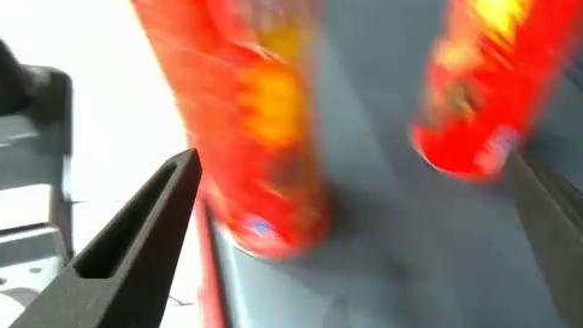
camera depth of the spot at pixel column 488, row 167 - 23.2 cm.
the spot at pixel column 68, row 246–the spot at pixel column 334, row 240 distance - 35.0 cm.
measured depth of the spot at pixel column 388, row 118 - 29.0 cm.
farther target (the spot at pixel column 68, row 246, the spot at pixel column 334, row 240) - The spot at pixel column 68, row 246.
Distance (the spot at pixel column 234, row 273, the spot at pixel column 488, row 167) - 17.3 cm.
